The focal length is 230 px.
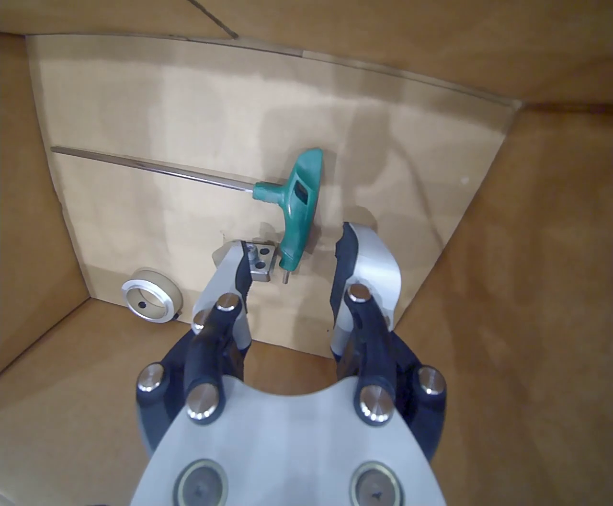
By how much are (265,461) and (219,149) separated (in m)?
0.14

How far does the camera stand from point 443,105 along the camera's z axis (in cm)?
11.0

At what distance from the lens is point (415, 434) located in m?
0.06

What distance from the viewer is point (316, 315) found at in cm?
19.1

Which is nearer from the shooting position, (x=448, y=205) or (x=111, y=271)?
(x=448, y=205)

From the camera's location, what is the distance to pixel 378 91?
0.367 feet

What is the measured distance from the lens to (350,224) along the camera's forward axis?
120 millimetres

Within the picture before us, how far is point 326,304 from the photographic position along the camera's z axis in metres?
0.18

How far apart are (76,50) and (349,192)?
0.18 m

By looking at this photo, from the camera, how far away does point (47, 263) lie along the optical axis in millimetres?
179

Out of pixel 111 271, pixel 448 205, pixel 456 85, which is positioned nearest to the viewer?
pixel 456 85

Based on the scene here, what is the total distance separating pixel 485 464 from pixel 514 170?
0.14 metres

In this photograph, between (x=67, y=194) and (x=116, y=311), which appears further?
(x=116, y=311)

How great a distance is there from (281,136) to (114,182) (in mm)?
125

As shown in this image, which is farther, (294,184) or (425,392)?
(294,184)

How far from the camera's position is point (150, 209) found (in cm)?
16.4

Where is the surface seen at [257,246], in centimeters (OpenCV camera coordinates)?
(-2.9, 0.3, 15.9)

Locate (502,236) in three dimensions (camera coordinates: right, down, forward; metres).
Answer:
(0.103, -0.003, 0.107)

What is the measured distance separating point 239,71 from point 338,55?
0.05 m

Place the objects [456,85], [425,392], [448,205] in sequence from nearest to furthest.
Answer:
[425,392]
[456,85]
[448,205]

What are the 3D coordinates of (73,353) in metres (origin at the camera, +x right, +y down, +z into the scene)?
(-0.186, 0.093, 0.174)

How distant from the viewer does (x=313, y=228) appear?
0.15m
